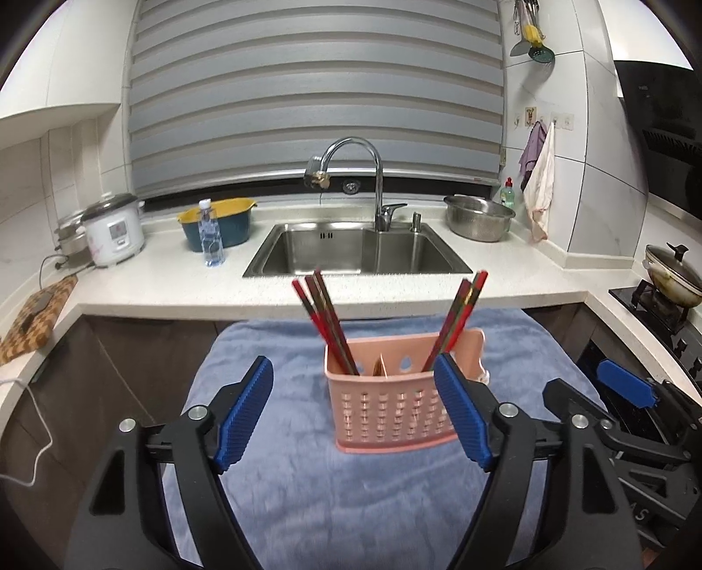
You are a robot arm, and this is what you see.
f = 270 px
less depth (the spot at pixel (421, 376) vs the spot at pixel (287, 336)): The spot at pixel (421, 376)
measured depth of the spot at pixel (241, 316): 52.6 cm
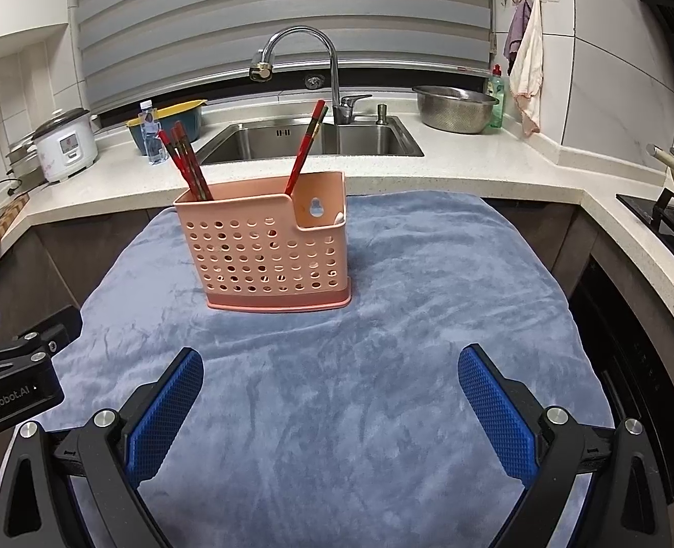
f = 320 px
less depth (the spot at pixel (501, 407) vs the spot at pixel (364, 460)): The spot at pixel (501, 407)
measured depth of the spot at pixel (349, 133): 92.7 cm
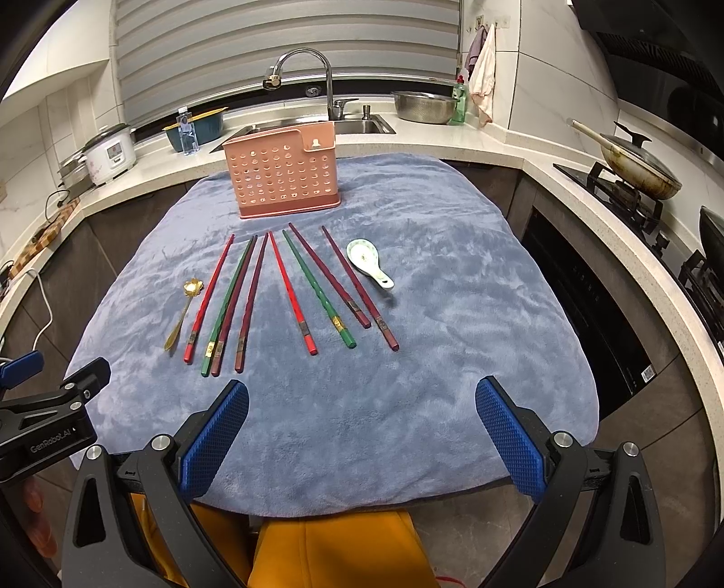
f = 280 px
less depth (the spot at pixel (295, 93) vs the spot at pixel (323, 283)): The spot at pixel (323, 283)
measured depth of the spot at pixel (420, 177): 55.5 cm
